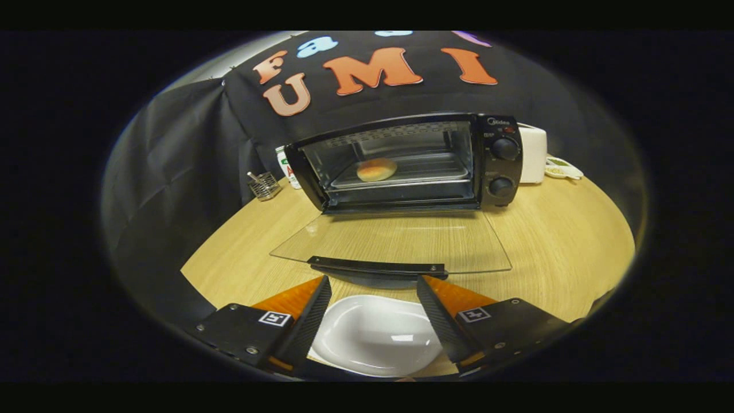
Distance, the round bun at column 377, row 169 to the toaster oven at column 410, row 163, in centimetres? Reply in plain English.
The 3D distance between the round bun at column 377, row 169 and the toaster oven at column 410, row 163 comes to 7.5 centimetres.
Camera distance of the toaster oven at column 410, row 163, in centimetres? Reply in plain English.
Seen from the camera, the toaster oven at column 410, row 163 lies at a depth of 34.5 centimetres.
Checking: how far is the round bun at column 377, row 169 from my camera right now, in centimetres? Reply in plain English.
From the lens, the round bun at column 377, row 169 is about 31.7 centimetres away.
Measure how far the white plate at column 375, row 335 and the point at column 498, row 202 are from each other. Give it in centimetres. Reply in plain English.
The actual distance between the white plate at column 375, row 335 and the point at column 498, row 202 is close to 25.9 centimetres.
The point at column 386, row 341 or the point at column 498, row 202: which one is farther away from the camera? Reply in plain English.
Measured from the camera, the farther of the point at column 386, row 341 and the point at column 498, row 202 is the point at column 498, row 202.
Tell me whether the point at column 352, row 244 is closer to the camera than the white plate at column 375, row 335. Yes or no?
no
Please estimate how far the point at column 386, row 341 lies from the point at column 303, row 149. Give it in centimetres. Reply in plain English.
A straight line from the point at column 386, row 341 to the point at column 303, row 149 would be 34.6 centimetres long.
